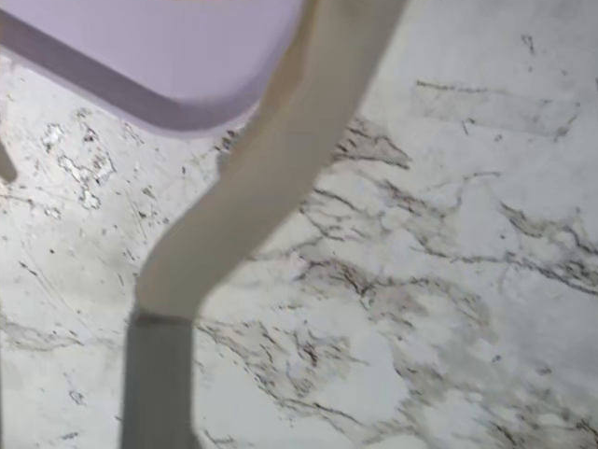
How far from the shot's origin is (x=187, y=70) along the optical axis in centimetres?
21.9

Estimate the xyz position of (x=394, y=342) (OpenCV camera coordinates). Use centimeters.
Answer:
(3.4, 4.4, 30.5)

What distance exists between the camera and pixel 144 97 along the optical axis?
217 millimetres

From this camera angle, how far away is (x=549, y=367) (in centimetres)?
33.0

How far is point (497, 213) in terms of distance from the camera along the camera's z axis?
0.935 ft

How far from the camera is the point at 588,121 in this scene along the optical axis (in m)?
0.274

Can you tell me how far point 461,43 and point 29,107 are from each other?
152mm

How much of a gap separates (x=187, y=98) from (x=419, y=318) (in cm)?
13.6

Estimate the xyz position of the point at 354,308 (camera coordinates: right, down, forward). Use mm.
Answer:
(18, 31, 292)

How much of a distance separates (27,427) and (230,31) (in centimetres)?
19.6

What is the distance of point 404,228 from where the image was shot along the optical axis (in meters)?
0.278

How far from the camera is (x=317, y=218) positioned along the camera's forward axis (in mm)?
266

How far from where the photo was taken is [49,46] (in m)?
0.199

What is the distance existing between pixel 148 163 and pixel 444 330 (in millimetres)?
143

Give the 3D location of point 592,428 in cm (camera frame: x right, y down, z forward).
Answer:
(11.5, 7.9, 35.3)

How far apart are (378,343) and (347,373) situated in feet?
0.062

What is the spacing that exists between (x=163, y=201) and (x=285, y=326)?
0.077m

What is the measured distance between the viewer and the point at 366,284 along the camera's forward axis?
0.288 metres
